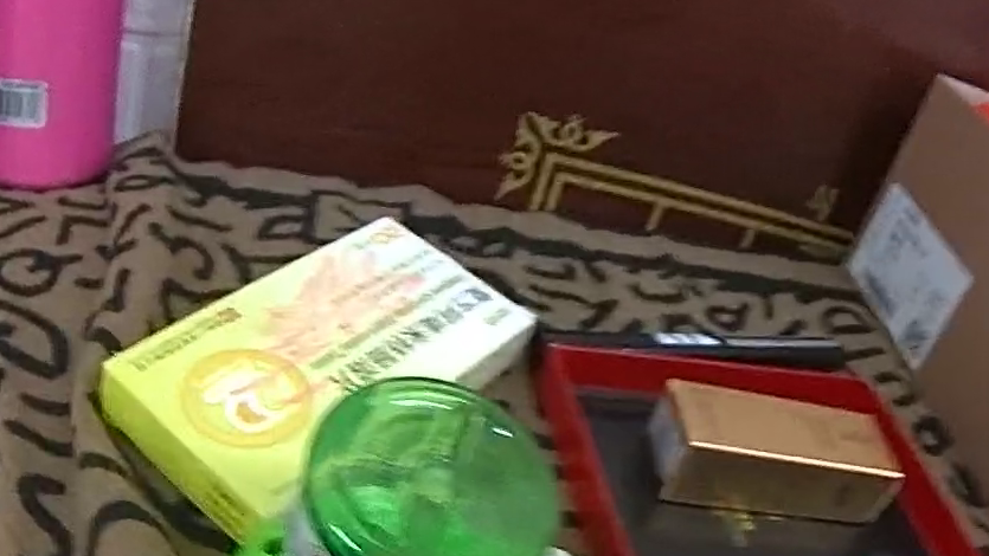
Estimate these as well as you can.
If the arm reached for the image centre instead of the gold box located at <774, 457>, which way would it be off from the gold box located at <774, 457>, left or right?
Left
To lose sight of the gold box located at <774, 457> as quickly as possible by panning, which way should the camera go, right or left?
Left
